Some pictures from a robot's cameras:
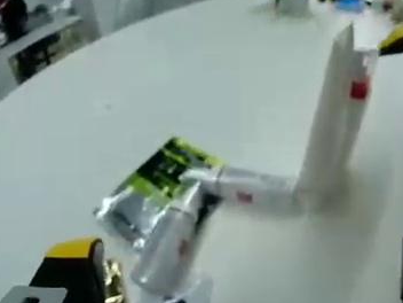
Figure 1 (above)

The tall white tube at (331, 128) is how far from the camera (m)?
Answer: 0.156 meters.
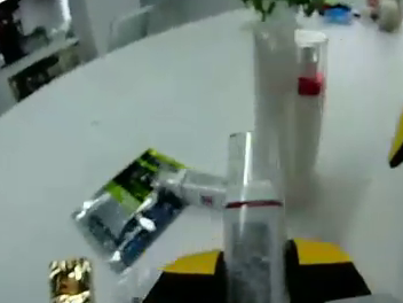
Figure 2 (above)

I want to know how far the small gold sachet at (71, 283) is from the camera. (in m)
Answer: 0.214 meters.
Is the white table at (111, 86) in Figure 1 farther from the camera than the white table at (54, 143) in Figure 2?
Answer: Yes.
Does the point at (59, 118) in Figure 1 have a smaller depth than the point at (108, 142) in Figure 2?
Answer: No.
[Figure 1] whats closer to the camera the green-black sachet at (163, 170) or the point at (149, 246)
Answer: The point at (149, 246).
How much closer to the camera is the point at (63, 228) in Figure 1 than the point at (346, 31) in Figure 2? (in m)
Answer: 0.520 meters.
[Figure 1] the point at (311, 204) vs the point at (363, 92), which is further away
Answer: The point at (311, 204).
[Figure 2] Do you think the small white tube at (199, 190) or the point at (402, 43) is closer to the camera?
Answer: The small white tube at (199, 190).
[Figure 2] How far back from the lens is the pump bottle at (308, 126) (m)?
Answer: 0.199 meters.
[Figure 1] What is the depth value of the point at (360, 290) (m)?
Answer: 0.164 meters.
